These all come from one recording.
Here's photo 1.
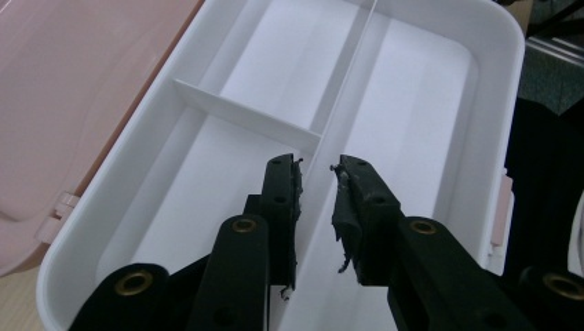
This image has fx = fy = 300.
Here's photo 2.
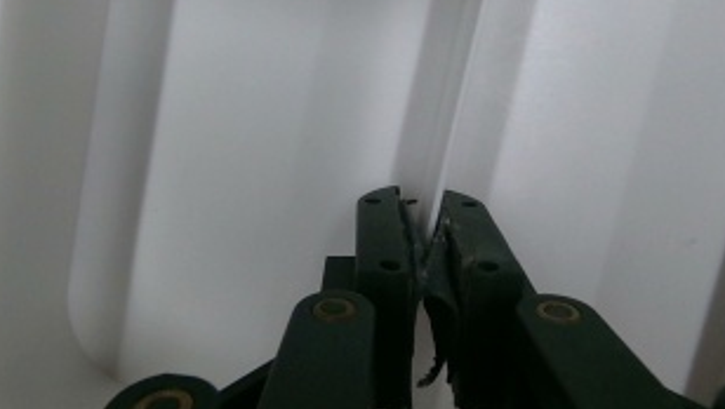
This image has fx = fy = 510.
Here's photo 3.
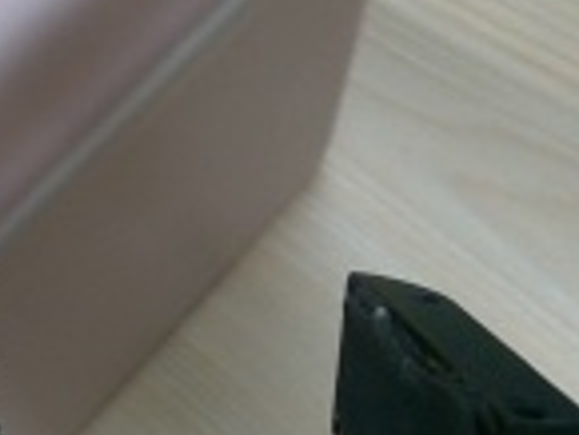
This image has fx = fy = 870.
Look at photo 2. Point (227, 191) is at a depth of 17.2 centimetres.
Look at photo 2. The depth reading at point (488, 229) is 9.6 centimetres.
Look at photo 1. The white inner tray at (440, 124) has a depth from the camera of 17.9 centimetres.
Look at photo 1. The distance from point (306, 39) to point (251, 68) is 4.1 centimetres.
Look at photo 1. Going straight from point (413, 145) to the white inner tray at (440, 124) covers 2.2 centimetres.
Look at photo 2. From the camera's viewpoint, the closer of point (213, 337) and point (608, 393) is point (608, 393).
